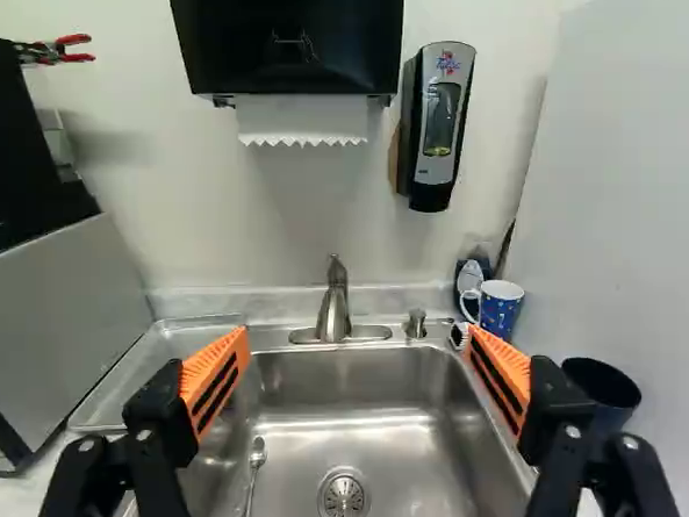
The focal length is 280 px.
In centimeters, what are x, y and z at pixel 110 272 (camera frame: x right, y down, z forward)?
(-49.5, 3.1, 60.3)

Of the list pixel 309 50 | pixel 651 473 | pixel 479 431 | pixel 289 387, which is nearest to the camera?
pixel 651 473

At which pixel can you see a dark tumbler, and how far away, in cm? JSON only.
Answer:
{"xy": [601, 388], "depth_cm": 36.8}

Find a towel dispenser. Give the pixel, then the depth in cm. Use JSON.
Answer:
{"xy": [288, 38], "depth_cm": 36.7}

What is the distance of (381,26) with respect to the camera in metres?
0.364

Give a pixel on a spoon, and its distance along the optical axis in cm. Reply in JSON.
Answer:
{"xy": [252, 482], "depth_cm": 57.7}

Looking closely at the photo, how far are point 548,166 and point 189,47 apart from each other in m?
0.626

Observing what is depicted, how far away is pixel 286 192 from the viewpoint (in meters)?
0.662

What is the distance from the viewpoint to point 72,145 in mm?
609

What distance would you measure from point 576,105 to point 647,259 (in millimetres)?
288

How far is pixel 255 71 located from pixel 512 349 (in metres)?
0.436

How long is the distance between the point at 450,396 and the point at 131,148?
90.3 centimetres

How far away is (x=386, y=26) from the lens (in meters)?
0.364

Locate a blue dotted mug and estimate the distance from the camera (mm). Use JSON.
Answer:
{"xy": [502, 310], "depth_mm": 588}

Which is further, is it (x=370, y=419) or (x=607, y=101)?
(x=370, y=419)

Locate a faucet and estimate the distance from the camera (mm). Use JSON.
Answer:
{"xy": [335, 310], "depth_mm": 455}

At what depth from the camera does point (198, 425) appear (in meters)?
0.125

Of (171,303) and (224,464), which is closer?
(224,464)

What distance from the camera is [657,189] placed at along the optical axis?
1.086ft

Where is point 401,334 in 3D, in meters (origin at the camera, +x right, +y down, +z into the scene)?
(0.145, 0.195, 0.695)

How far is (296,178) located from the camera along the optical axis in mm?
650

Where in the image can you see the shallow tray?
(149, 368)

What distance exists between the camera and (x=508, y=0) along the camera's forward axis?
19.84 inches
